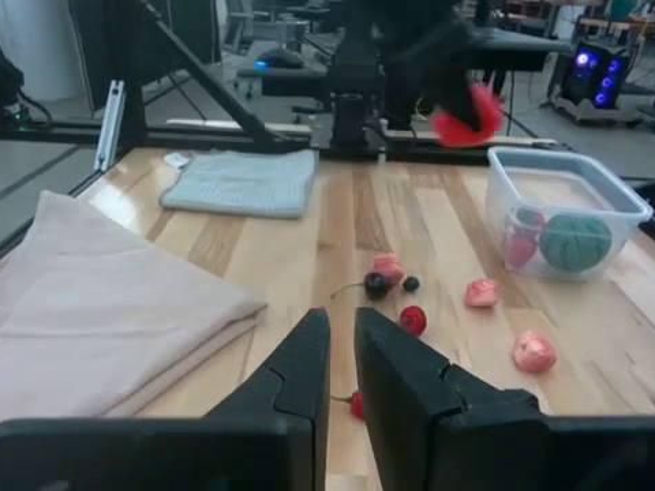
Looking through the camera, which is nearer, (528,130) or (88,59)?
(88,59)

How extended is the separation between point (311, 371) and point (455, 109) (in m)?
0.360

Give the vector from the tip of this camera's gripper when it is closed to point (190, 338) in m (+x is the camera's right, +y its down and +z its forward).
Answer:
(-0.108, 0.052, 0.219)

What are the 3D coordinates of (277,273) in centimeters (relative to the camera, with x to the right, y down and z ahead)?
(-5.0, 2.8, 43.3)

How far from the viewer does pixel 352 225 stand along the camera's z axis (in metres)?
0.531

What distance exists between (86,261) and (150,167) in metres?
0.268

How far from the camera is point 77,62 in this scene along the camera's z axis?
11.463 ft

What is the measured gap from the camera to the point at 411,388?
0.068 m

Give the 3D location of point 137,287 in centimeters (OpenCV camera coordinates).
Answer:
(-17.2, 3.8, 38.8)

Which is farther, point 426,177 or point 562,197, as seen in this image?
point 426,177

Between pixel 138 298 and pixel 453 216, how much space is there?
0.386m

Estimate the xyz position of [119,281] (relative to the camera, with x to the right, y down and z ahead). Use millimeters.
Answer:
(-191, 33, 393)

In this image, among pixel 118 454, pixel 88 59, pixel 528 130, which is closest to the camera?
pixel 118 454

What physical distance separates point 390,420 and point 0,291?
41.6 cm

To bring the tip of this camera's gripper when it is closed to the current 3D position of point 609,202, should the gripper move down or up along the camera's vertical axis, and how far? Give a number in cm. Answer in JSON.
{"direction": "up", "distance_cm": 6.4}

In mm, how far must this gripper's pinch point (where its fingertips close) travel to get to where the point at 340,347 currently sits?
250

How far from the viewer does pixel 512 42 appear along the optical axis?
3.469 feet

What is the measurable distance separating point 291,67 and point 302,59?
0.070 m

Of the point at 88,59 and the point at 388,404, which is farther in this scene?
the point at 88,59

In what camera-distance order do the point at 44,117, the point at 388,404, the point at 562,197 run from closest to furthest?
the point at 388,404 < the point at 562,197 < the point at 44,117

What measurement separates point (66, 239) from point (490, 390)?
19.09 inches

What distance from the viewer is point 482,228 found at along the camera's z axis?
1.788ft

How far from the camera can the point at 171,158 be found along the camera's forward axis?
2.202ft

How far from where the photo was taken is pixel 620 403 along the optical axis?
1.063 feet

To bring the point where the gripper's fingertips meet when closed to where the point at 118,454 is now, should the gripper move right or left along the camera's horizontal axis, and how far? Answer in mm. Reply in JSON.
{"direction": "left", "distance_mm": 20}

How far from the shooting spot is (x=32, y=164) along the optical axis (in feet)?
9.108

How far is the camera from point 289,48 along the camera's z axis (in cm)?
116.2
